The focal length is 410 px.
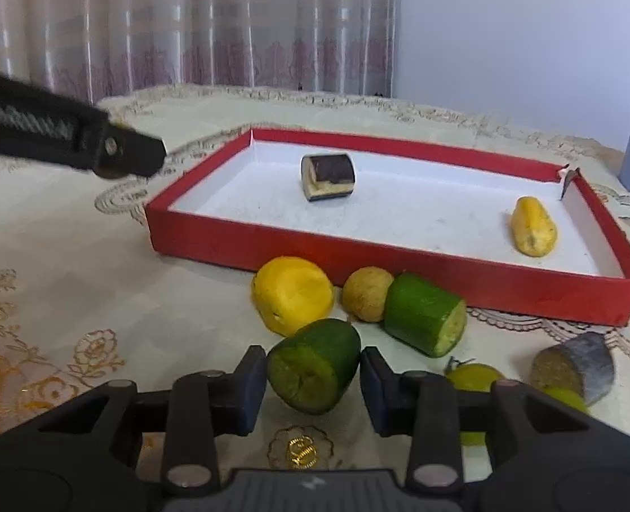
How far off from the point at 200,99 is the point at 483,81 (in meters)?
0.908

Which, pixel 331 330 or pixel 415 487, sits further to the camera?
pixel 331 330

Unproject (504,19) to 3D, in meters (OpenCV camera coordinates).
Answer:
(0.564, -0.701, 1.018)

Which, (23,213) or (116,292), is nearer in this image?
(116,292)

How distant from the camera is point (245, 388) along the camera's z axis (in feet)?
0.306

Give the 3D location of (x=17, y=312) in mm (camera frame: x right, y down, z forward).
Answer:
(-184, 35, 211)

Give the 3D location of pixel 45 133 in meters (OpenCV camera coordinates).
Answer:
(-0.069, -0.031, 0.088)

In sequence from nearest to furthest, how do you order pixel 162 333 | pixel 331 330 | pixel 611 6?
1. pixel 331 330
2. pixel 162 333
3. pixel 611 6

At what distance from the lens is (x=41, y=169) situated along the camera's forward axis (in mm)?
422

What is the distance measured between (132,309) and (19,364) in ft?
0.244

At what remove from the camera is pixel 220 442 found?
155mm

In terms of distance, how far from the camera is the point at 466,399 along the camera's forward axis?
0.090 metres

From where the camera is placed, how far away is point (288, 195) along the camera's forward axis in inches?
13.59

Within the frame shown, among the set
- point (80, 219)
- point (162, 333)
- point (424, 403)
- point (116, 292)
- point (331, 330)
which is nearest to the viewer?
point (424, 403)

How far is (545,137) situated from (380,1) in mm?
968

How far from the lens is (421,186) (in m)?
0.365

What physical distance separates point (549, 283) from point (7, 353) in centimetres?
29.9

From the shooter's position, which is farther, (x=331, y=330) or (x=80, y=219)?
(x=80, y=219)

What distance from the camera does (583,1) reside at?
826mm

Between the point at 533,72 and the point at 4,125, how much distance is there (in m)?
1.301

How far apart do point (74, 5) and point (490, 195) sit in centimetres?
92.3

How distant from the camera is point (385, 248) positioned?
218 millimetres

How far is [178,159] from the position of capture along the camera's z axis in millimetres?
427
